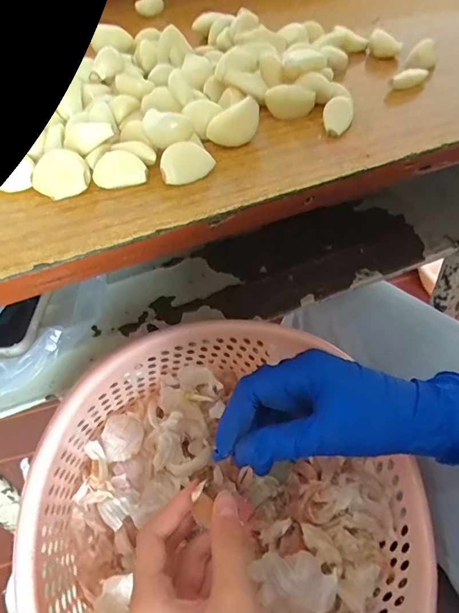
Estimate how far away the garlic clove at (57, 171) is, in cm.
21.4
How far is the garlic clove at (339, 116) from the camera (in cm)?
23.7
